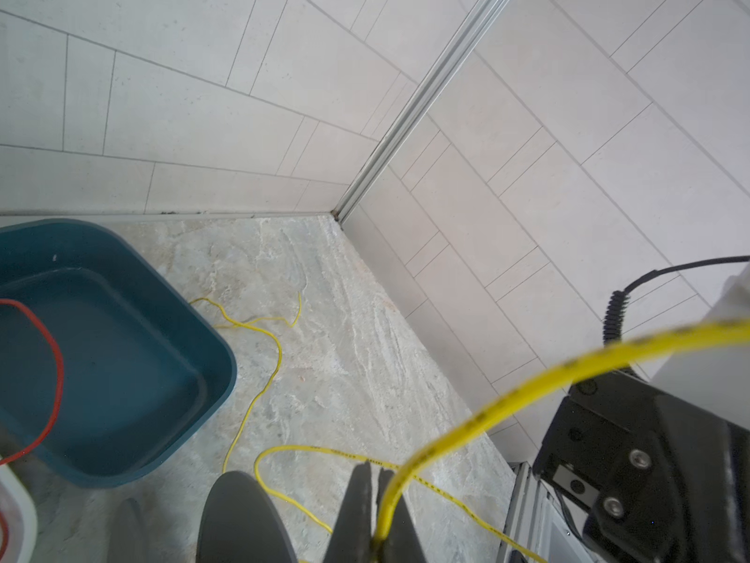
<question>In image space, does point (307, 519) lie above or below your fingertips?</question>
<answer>below</answer>
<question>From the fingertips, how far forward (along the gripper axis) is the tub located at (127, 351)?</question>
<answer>23.2 cm</answer>
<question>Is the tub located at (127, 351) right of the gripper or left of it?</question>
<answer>left</answer>
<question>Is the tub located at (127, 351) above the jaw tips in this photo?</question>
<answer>yes</answer>
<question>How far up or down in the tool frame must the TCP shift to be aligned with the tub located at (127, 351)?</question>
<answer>down by 11.6 cm</answer>
